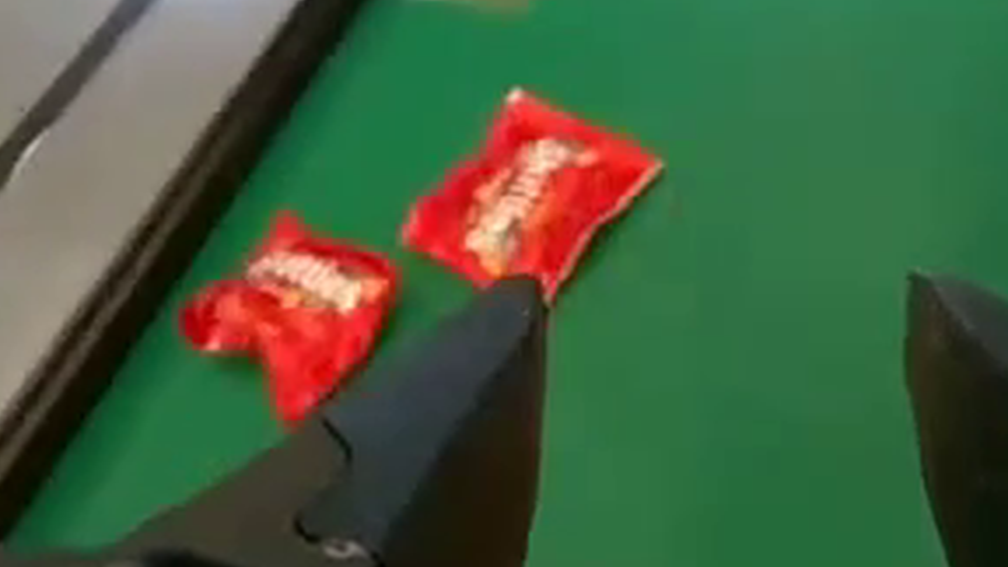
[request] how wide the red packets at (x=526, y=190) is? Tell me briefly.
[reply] About 0.082 m across.
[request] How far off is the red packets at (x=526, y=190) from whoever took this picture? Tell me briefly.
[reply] I'd say 0.445 m.
